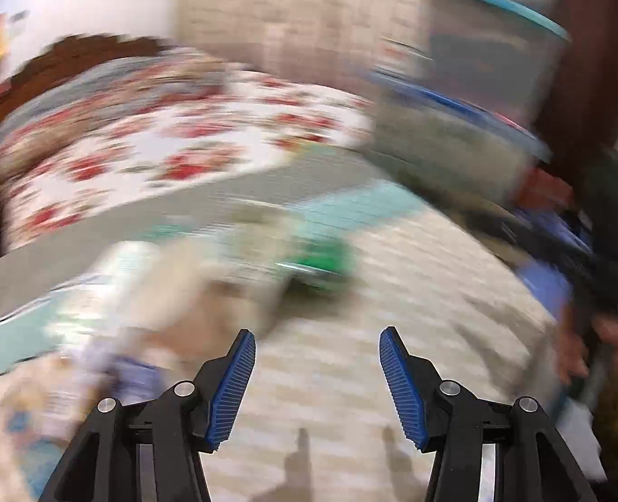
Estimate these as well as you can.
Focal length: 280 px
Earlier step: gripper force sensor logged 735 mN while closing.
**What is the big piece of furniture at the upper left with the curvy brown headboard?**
a bed

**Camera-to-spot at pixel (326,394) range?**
Somewhere near 8.0 inches.

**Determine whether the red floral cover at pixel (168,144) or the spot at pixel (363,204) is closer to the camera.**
It's the spot at pixel (363,204).

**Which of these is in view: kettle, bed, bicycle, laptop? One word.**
bed

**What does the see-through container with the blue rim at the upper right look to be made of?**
clear plastic

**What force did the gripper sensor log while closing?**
735 mN

